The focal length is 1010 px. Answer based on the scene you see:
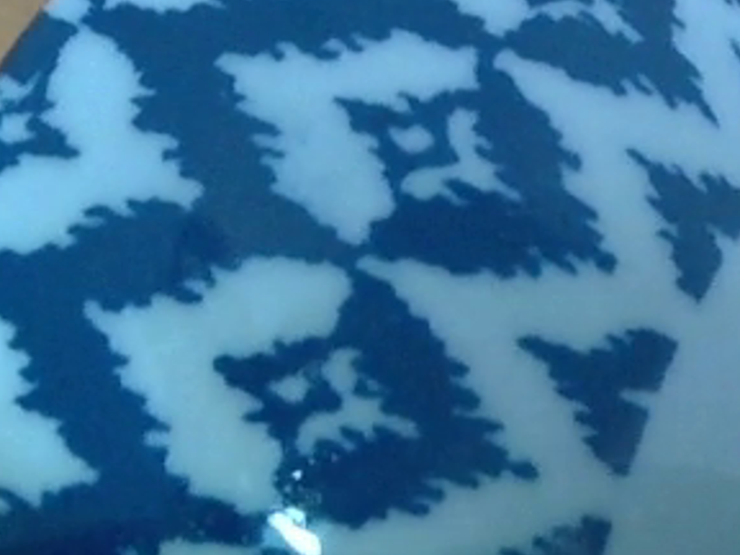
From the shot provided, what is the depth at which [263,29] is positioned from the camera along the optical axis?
62 millimetres

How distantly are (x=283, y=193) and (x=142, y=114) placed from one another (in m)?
0.011

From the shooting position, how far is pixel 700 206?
0.060m

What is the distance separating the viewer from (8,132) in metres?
0.066

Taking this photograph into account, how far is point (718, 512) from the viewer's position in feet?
0.197

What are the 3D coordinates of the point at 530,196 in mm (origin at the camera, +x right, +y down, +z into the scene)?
(9, -5, 57)

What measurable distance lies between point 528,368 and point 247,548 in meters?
0.018

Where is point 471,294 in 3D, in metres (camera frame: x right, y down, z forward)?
(0.006, 0.001, 0.056)

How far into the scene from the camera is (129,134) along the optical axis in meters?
0.062

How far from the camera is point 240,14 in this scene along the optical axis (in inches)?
2.50

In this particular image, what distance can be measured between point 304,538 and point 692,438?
23mm

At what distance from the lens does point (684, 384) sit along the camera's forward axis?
2.31 inches

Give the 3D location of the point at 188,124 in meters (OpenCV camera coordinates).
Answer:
(-0.010, -0.009, 0.061)

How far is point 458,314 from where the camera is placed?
0.056m

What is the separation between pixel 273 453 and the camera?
2.25 inches

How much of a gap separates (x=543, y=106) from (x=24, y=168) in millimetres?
32
